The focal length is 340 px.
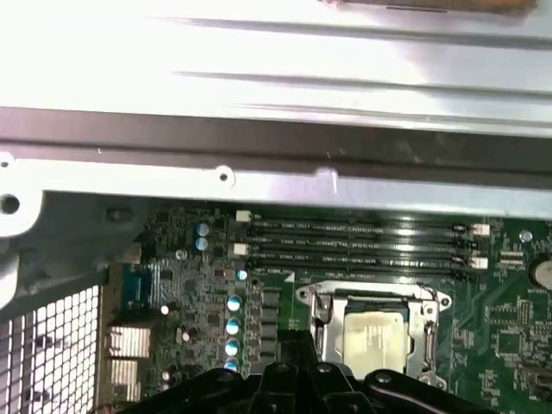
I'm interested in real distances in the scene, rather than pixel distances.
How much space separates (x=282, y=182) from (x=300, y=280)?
0.519 feet

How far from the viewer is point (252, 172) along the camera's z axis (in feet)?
0.252

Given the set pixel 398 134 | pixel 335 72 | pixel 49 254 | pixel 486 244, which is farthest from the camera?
pixel 335 72

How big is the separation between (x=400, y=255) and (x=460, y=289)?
1.84 inches

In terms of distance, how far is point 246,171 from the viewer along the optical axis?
3.02 inches

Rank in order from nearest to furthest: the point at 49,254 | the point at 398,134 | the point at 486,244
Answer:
the point at 398,134, the point at 49,254, the point at 486,244

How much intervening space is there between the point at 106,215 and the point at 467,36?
273 mm

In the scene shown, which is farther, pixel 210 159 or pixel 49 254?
pixel 49 254

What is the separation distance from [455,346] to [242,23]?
270mm

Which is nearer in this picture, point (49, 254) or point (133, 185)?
point (133, 185)

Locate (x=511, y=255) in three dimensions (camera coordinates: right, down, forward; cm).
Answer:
(15.8, 3.0, 22.6)

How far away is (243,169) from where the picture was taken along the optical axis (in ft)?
0.252

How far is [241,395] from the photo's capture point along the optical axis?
0.102 metres

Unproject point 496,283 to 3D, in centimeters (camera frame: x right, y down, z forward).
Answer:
(14.8, 4.9, 22.6)

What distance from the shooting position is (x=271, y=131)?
7.6 centimetres

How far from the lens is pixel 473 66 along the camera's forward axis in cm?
25.3

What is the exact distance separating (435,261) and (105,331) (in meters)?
0.208

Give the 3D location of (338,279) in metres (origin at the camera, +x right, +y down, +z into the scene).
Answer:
(0.042, 0.045, 0.224)

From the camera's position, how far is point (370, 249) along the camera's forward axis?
0.224 m

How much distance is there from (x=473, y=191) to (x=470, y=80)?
0.224 m

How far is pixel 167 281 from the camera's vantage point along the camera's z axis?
8.87 inches

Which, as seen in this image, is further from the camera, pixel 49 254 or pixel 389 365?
pixel 389 365

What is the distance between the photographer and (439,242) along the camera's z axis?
0.732ft
